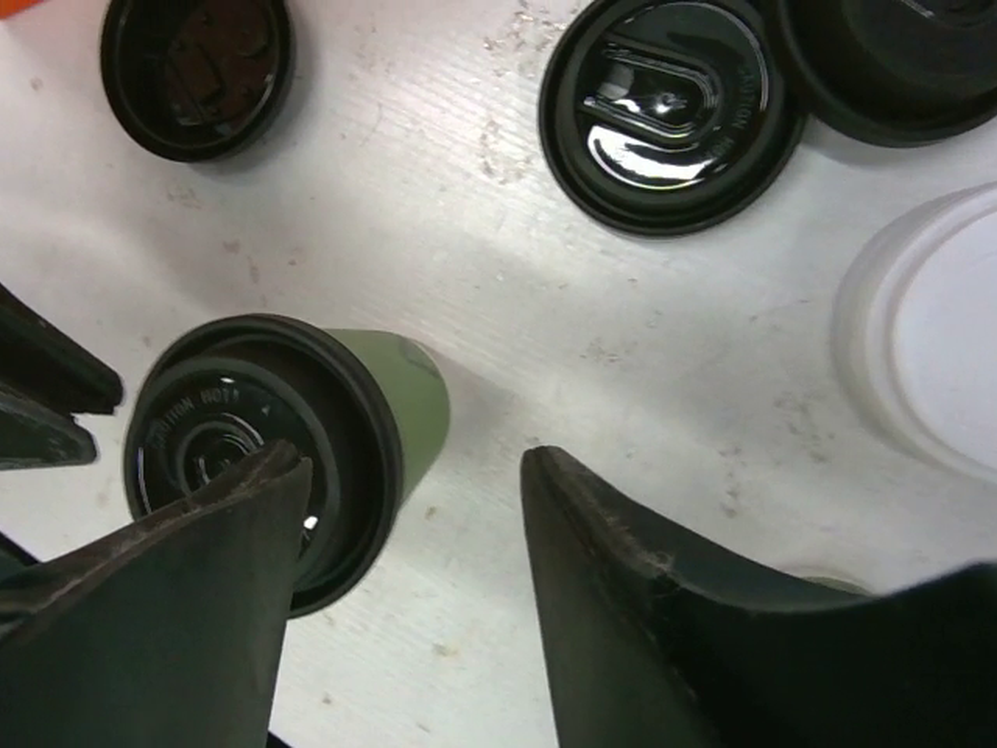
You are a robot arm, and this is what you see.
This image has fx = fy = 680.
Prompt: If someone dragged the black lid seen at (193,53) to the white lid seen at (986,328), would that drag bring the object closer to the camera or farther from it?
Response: Closer.

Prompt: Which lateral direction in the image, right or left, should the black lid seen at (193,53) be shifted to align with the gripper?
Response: Right.

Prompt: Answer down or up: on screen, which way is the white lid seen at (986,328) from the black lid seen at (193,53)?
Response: Down.

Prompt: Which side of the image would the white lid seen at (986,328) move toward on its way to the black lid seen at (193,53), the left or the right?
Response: Left.

